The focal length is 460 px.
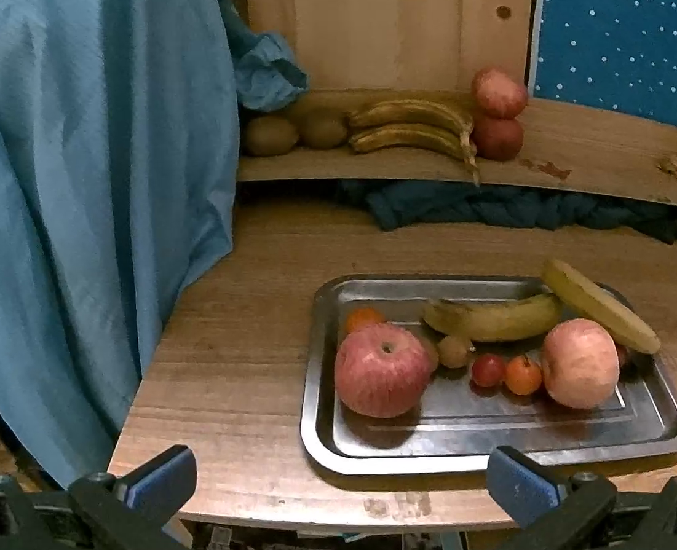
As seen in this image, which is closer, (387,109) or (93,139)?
(93,139)

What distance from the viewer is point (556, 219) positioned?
0.50 metres

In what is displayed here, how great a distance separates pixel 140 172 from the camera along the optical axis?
33.6 centimetres

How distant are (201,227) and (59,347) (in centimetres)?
19.1

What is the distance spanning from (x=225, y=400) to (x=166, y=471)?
0.22 m

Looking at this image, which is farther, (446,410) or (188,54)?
(188,54)

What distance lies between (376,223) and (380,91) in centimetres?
16.7

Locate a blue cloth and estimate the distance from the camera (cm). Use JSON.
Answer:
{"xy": [48, 172], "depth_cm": 27.3}

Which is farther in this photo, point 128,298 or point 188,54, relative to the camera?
point 188,54

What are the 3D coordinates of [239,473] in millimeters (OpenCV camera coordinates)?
(-65, 126, 268)

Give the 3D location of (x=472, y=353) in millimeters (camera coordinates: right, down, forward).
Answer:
(101, 57, 329)

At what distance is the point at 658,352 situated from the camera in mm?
340

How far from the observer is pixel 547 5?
451 mm

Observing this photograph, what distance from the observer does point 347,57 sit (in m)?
0.53

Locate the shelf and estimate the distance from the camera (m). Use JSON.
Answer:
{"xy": [584, 159], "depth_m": 0.527}

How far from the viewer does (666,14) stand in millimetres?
408

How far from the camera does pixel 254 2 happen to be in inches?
18.97

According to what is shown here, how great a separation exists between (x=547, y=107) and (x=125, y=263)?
1.706 feet

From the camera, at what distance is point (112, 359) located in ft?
1.14

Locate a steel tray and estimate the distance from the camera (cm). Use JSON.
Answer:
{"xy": [461, 438], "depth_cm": 28.6}
